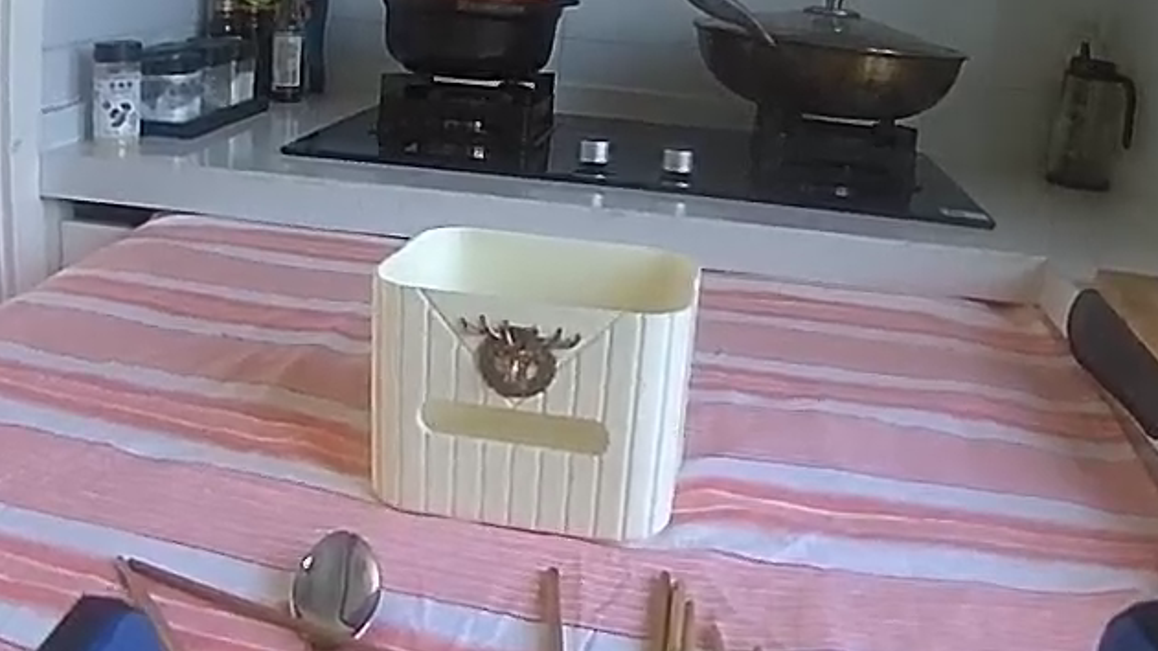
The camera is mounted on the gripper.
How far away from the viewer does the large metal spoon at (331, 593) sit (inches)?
18.5 inches
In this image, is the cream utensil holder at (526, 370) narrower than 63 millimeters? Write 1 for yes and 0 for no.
0
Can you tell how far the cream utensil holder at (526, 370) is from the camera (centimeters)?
54.8 centimeters
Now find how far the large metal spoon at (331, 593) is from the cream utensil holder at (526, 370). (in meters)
0.145 meters
